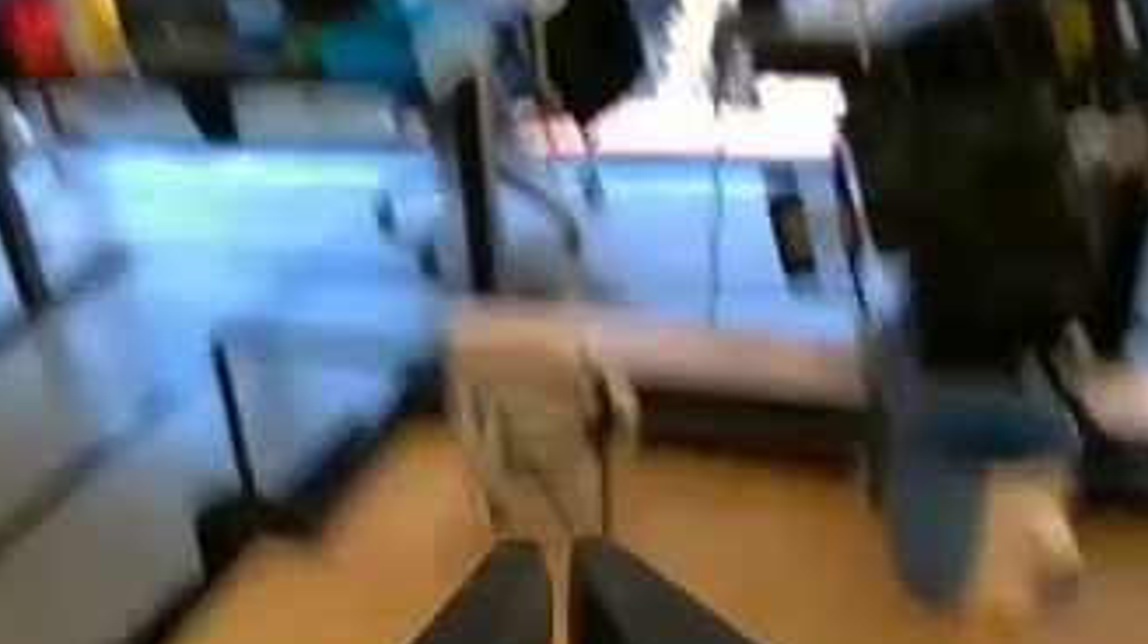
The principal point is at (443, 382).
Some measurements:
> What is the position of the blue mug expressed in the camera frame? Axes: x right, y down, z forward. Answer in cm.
27.1, 3.2, 56.8
